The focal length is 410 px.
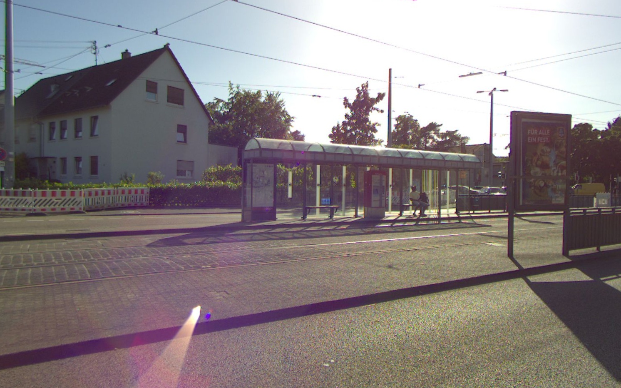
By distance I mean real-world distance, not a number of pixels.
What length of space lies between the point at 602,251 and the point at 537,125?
10.4 feet

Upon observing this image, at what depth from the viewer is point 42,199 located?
20072 millimetres

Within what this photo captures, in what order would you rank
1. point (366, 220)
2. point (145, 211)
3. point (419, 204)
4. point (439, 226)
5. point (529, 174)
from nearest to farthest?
1. point (529, 174)
2. point (439, 226)
3. point (366, 220)
4. point (145, 211)
5. point (419, 204)

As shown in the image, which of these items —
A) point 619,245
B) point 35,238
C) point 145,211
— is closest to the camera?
point 35,238

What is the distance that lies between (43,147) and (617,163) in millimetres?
89276

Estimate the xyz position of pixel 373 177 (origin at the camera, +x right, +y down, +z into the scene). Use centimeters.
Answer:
(272, -70, 1812)

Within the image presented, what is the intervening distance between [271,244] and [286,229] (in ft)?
9.71

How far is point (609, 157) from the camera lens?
3085 inches

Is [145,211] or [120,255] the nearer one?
[120,255]

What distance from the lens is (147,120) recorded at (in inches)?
1164

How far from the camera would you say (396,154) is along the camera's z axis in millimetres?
17898

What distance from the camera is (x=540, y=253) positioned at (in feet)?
29.6

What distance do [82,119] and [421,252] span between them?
2808 cm

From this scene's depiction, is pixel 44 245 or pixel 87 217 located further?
pixel 87 217

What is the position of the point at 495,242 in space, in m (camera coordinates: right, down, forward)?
(4.41, 1.12, 10.19)

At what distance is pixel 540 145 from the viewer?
8.91 m

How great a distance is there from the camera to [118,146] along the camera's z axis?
2750 centimetres

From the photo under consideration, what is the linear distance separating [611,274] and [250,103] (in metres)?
51.1

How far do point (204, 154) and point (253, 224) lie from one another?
2292 cm

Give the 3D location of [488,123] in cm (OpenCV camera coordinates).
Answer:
(2068, -799, 4947)

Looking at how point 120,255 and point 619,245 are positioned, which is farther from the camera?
point 619,245

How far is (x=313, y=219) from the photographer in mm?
14882

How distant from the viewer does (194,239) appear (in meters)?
10.2
